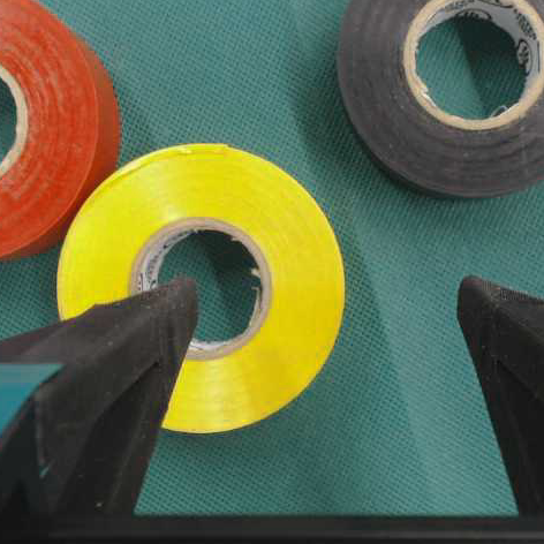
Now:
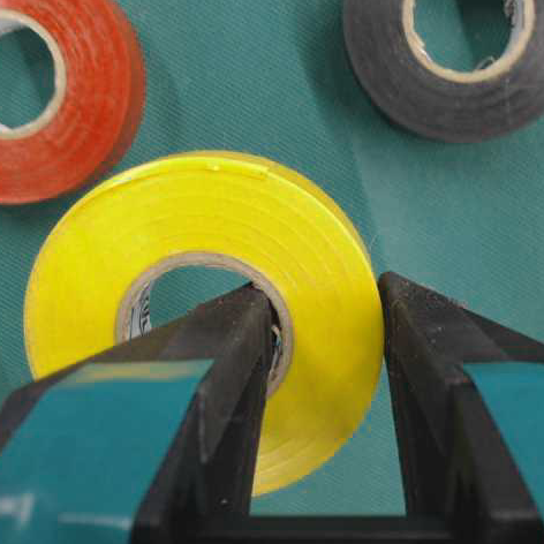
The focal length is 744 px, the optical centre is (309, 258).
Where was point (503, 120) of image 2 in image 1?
[518, 172]
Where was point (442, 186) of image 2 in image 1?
[450, 249]
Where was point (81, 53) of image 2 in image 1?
[46, 98]
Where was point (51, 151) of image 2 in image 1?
[7, 204]
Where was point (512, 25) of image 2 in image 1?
[526, 73]
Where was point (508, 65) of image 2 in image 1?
[524, 110]
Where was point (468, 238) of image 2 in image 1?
hidden
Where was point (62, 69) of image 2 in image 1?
[24, 115]
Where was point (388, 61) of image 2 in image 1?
[387, 106]
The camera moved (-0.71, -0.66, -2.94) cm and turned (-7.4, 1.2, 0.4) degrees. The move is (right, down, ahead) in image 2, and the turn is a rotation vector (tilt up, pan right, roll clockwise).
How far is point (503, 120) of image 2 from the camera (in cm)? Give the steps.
Match in image 1: (518, 172)
Lens distortion: small
Without the rotation = (518, 172) rotated by (7.4, -1.2, -0.4) degrees = (505, 72)
Disparity in y = 72 - 120 = -48 px
Pixels from centre = 72 - 258 = -186 px
Depth = (focal length · move down - pixels from centre · move ahead) / disparity = (744 · (-0.66) - (-186) · (-2.94)) / (-48) = (-491.04 - 546.84) / (-48) = -1037.88 / (-48) = 21.6 cm
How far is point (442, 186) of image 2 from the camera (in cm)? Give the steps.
Match in image 1: (450, 249)
Lens distortion: small
Without the rotation = (450, 249) rotated by (7.4, -1.2, -0.4) degrees = (435, 151)
Disparity in y = 151 - 186 = -35 px
Pixels from centre = 151 - 258 = -107 px
Depth = (focal length · move down - pixels from centre · move ahead) / disparity = (744 · (-0.66) - (-107) · (-2.94)) / (-35) = (-491.04 - 314.58) / (-35) = -805.62 / (-35) = 23.0 cm
